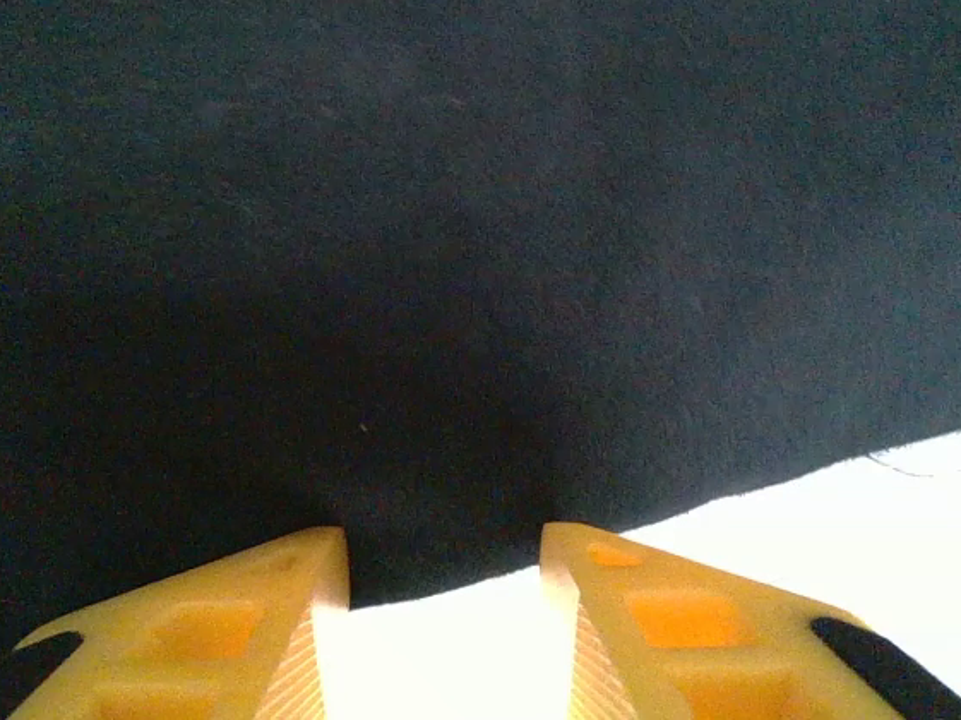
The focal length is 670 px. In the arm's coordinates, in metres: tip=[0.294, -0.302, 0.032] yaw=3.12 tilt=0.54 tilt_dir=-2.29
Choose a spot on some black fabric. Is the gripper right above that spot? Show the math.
Black fabric: at (435, 227)
Where the gripper would land: (416, 524)
Error right in the image ≈ 0.004 m
Error up in the image ≈ 0.047 m
Image right, in the arm's axes = (cos(yaw), sin(yaw)) = (cos(3.12), sin(3.12)) = (-1.000, 0.022)
Image up, in the arm's axes = (-sin(yaw), cos(yaw)) = (-0.022, -1.000)
Move = error right × image right + error up × image up = 0.004 × (-1.000, 0.022) + 0.047 × (-0.022, -1.000) = (-0.005, -0.047) m
Goal = tip + move = (0.294, -0.302) + (-0.005, -0.047) = (0.289, -0.349) m
Length of the move = √((-0.005)² + (-0.047)²) = 0.047 m
Lined up (within 0.02 m)? 0.047 ≥ 0.02, so no
